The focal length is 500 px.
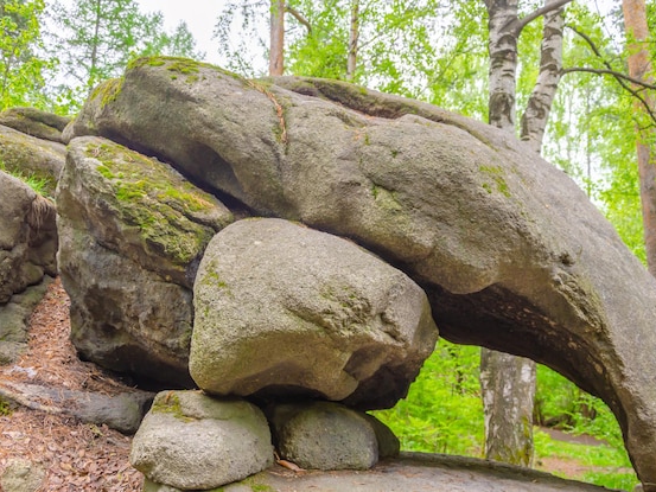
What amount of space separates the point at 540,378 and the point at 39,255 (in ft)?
50.2

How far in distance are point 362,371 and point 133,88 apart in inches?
157

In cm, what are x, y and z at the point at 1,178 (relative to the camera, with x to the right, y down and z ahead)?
(-410, -85, 625)

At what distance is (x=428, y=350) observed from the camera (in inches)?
197

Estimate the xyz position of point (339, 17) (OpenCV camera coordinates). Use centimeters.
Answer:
(34, -652, 1413)

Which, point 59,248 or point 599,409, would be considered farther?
point 599,409

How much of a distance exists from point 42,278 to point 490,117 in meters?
7.88

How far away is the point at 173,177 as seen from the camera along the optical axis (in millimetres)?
5420

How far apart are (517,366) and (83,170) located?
22.5ft

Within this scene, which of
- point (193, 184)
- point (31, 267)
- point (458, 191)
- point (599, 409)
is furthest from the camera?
point (599, 409)

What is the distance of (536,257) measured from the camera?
4595mm

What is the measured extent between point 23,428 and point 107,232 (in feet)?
6.62

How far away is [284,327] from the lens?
148 inches

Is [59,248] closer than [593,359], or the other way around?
[593,359]

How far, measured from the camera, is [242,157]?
16.7ft

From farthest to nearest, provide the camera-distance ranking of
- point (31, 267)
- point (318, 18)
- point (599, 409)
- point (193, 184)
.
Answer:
point (318, 18) → point (599, 409) → point (31, 267) → point (193, 184)

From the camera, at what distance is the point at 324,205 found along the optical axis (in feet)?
15.7

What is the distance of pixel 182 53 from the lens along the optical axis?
30.6 meters

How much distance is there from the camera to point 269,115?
209 inches

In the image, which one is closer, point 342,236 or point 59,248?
point 342,236

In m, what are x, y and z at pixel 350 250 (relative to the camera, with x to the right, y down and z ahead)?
(0.20, 0.04, 4.33)

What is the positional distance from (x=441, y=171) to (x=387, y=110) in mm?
1903

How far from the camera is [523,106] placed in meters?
19.6
